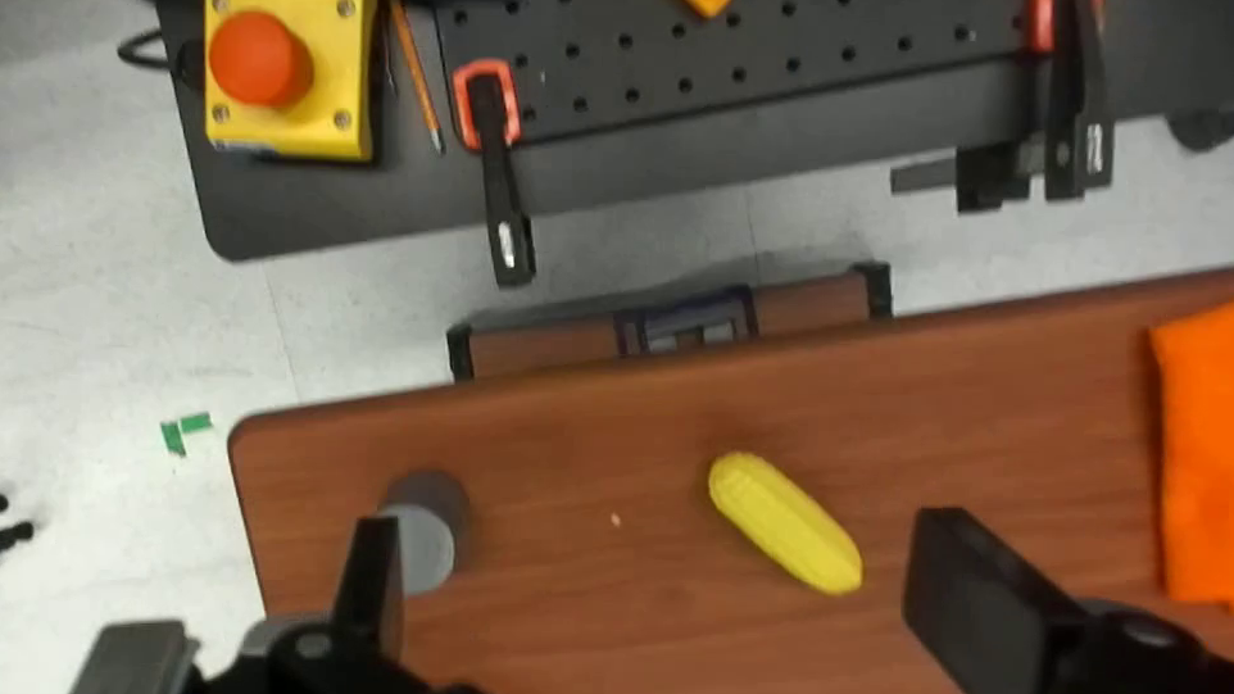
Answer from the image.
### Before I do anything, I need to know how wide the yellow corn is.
3.3 cm, roughly.

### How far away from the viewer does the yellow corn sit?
Maybe 42.8 cm.

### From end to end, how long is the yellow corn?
Maybe 8.9 cm.

